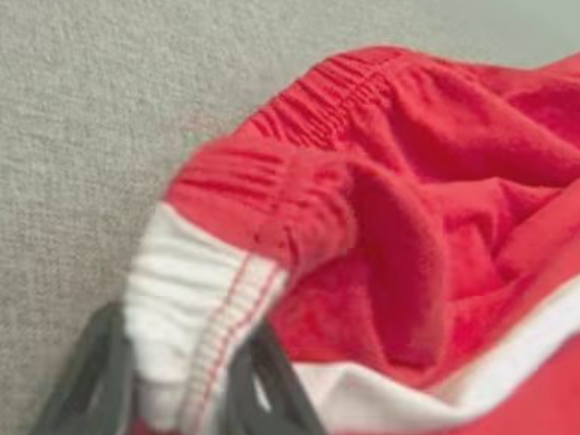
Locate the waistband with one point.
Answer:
(192,332)

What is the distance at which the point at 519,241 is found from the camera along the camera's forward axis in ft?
0.552

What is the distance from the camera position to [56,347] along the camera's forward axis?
12.4 centimetres

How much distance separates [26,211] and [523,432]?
0.102 m

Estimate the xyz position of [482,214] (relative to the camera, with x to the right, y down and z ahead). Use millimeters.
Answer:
(41, 0, 169)

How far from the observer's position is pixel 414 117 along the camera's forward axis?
0.178 metres

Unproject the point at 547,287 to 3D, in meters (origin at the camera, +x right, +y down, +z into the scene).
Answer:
(0.050, 0.014, 0.155)

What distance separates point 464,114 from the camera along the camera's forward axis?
0.186 meters

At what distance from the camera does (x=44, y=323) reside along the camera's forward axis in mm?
125

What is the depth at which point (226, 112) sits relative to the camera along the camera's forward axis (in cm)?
20.2

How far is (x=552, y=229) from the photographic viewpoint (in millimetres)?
172

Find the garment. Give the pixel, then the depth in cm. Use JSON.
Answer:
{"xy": [546, 368], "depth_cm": 15.0}

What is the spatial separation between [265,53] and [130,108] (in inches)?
2.82

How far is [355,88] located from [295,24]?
9.8cm

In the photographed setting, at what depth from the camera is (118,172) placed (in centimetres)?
16.1
